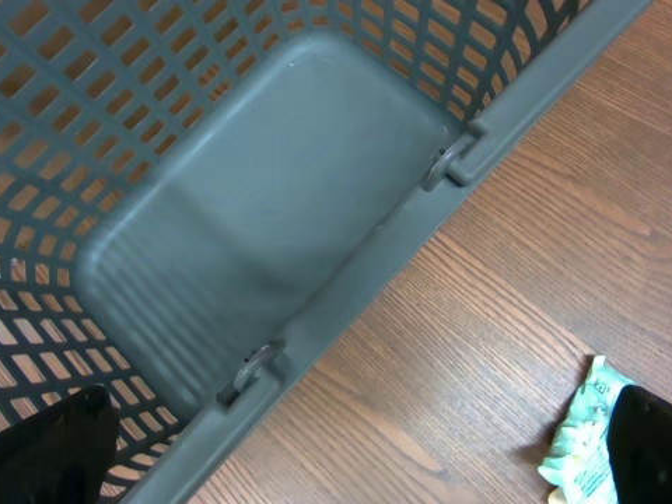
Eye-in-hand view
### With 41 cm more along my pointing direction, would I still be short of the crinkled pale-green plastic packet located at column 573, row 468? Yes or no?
no

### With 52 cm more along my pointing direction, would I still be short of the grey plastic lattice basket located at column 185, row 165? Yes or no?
no

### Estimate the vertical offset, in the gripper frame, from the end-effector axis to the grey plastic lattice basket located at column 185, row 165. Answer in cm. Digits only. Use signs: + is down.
4.8

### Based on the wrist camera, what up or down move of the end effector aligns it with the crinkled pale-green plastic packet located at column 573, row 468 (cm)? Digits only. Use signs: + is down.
22.7

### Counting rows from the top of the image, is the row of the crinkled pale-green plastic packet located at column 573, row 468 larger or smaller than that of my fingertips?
larger

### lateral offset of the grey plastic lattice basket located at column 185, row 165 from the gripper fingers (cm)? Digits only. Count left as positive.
15.5

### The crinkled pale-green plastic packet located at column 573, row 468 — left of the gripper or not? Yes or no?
no

